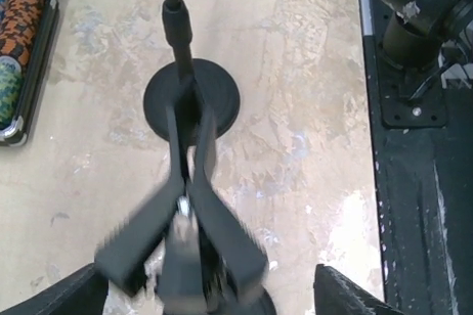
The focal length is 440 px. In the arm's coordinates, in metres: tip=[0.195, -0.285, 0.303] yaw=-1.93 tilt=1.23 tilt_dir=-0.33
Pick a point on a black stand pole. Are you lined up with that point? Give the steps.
Black stand pole: pixel (216, 85)
Going straight down, the gripper lands at: (210, 274)
Error right in the image ≈ -0.029 m
Error up in the image ≈ 0.281 m
Image right, in the arm's axes = (cos(yaw), sin(yaw)) = (cos(-1.93), sin(-1.93)) = (-0.352, -0.936)
Image up, in the arm's axes = (-sin(yaw), cos(yaw)) = (0.936, -0.352)
Move = error right · image right + error up · image up = -0.029 · (-0.352, -0.936) + 0.281 · (0.936, -0.352) = (0.273, -0.072) m
Target = tip + move = (0.195, -0.285) + (0.273, -0.072) = (0.468, -0.357) m
Length of the move = √(0.273² + (-0.072)²) = 0.282 m
Lined up (within 0.02 m)? 0.282 ≥ 0.02, so no
